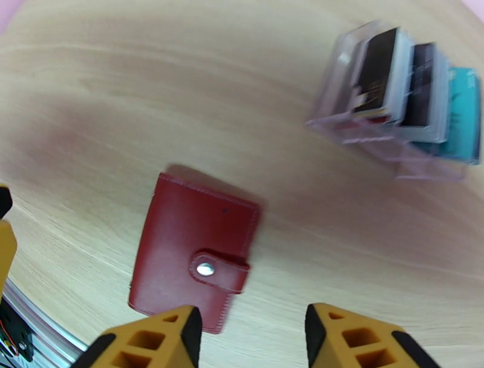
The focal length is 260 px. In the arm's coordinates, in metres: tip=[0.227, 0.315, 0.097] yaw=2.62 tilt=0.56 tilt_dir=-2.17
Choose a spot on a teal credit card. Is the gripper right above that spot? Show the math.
Teal credit card: pixel (463, 144)
Where the gripper would land: (248, 272)
Error right in the picture ~ 0.144 m
Error up in the picture ~ 0.081 m
Picture right, in the arm's axes = (cos(yaw), sin(yaw)) = (cos(2.62), sin(2.62)) = (-0.867, 0.498)
Picture up, in the arm's axes = (-sin(yaw), cos(yaw)) = (-0.498, -0.867)
Move = error right * picture right + error up * picture up = 0.144 * (-0.867, 0.498) + 0.081 * (-0.498, -0.867) = (-0.165, 0.001) m
Goal = tip + move = (0.227, 0.315) + (-0.165, 0.001) = (0.062, 0.316) m
Distance to move = sqrt((-0.165)**2 + 0.001**2) = 0.165 m
Lined up (within 0.02 m)? 0.165 >= 0.02, so no
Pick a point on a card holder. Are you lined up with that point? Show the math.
Card holder: pixel (199, 230)
Where the gripper would land: (248, 272)
Error right in the picture ~ -0.033 m
Error up in the picture ~ 0.029 m
Picture right, in the arm's axes = (cos(yaw), sin(yaw)) = (cos(2.62), sin(2.62)) = (-0.867, 0.498)
Picture up, in the arm's axes = (-sin(yaw), cos(yaw)) = (-0.498, -0.867)
Move = error right * picture right + error up * picture up = -0.033 * (-0.867, 0.498) + 0.029 * (-0.498, -0.867) = (0.014, -0.042) m
Goal = tip + move = (0.227, 0.315) + (0.014, -0.042) = (0.241, 0.273) m
Distance to move = sqrt(0.014**2 + (-0.042)**2) = 0.044 m
Lined up (within 0.02 m)? 0.044 >= 0.02, so no
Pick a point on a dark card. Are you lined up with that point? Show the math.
Dark card: pixel (374, 78)
Where the gripper would land: (248, 272)
Error right in the picture ~ 0.087 m
Error up in the picture ~ 0.130 m
Picture right, in the arm's axes = (cos(yaw), sin(yaw)) = (cos(2.62), sin(2.62)) = (-0.867, 0.498)
Picture up, in the arm's axes = (-sin(yaw), cos(yaw)) = (-0.498, -0.867)
Move = error right * picture right + error up * picture up = 0.087 * (-0.867, 0.498) + 0.130 * (-0.498, -0.867) = (-0.140, -0.069) m
Goal = tip + move = (0.227, 0.315) + (-0.140, -0.069) = (0.087, 0.246) m
Distance to move = sqrt((-0.140)**2 + (-0.069)**2) = 0.156 m
Lined up (within 0.02 m)? 0.156 >= 0.02, so no
